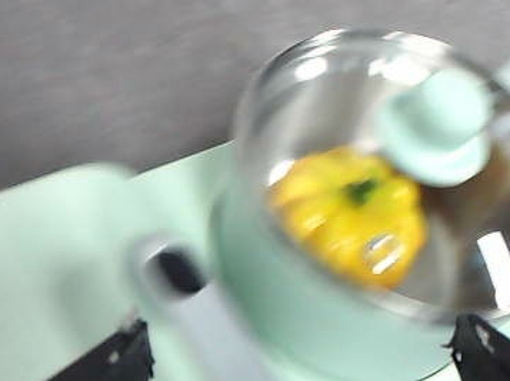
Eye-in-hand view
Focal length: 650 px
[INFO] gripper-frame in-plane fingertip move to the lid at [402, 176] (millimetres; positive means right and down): (42, 27)
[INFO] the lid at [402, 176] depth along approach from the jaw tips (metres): 0.17
